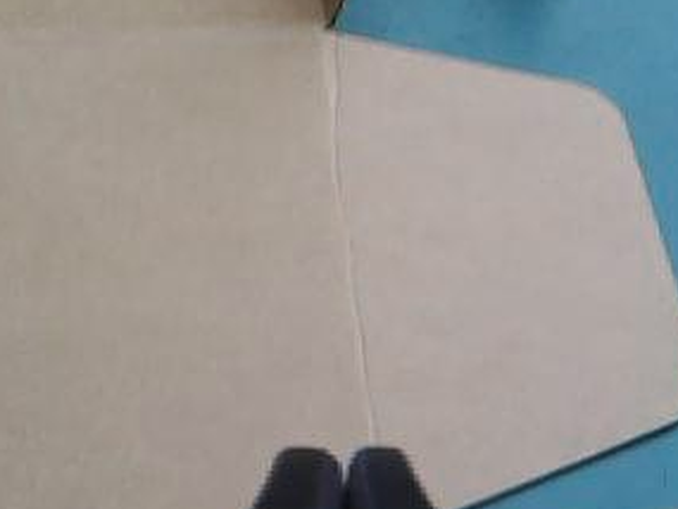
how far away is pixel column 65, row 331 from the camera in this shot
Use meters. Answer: It's about 0.33 m away.
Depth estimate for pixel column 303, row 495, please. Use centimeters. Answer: The camera is 11 cm from pixel column 303, row 495.
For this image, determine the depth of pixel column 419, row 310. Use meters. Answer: Roughly 0.35 m from the viewpoint.
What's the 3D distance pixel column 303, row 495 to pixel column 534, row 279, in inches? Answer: 10 in or so.
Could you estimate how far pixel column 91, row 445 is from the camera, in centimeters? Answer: Estimated at 31 cm.
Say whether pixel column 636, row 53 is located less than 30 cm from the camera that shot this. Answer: nope
